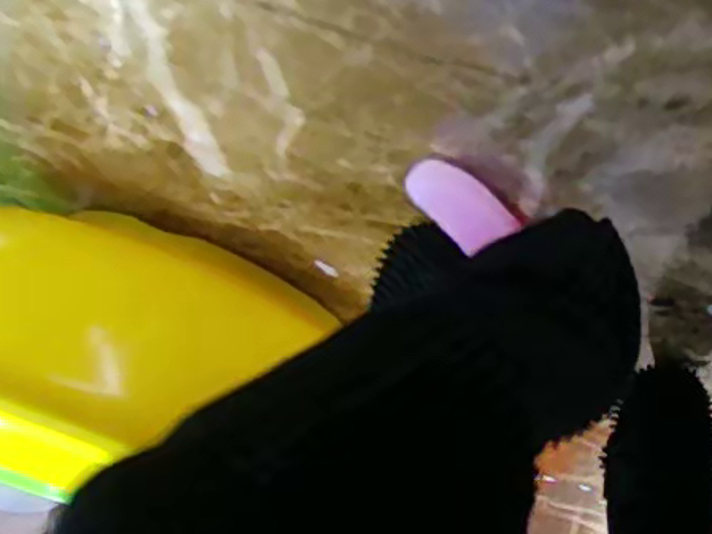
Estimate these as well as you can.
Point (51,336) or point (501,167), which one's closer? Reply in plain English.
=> It's point (501,167).
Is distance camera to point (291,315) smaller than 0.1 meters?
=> No
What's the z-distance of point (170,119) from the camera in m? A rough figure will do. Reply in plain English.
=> That's 0.15 meters.
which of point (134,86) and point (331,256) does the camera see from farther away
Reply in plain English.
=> I'd go with point (331,256).
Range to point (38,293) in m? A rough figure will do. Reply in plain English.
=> Around 0.16 meters.
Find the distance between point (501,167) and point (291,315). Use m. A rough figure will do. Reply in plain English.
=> Roughly 0.07 meters in a straight line.
